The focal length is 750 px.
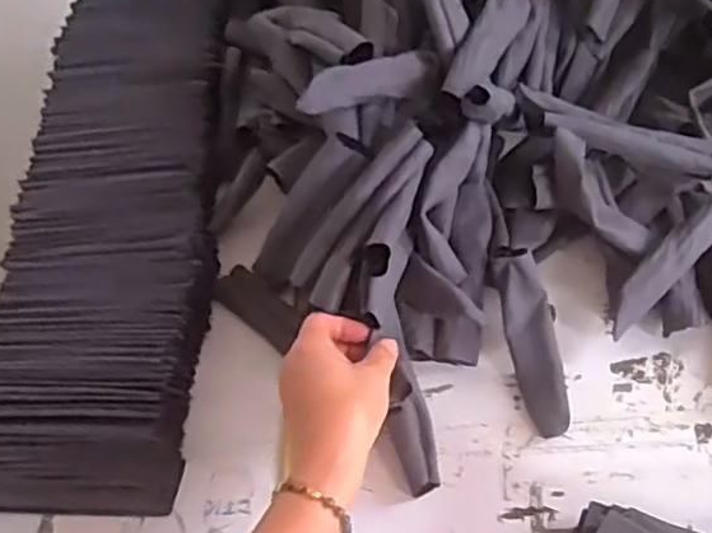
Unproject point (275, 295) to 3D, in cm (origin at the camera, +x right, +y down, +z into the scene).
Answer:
(-6.2, 2.8, 68.2)

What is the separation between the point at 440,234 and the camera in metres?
0.60

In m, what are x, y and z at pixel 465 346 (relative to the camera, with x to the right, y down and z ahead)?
(0.091, 0.066, 0.596)

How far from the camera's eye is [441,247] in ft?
1.94

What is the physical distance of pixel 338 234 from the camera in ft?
1.96

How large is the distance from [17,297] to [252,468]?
0.23 m

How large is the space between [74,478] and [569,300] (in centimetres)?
41.4

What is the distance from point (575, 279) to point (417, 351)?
0.523 ft

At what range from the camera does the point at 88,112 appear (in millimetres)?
808

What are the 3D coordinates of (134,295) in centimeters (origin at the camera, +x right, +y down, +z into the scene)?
(-16.7, 2.8, 65.6)

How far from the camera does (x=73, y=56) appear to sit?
0.85m

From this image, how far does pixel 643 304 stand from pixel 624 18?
0.967 ft

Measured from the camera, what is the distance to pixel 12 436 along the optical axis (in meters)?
0.62

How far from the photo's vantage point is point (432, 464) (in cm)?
55.4

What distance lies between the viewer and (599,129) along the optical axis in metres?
0.60

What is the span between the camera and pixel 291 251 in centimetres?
64.0

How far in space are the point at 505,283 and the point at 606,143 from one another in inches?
6.04
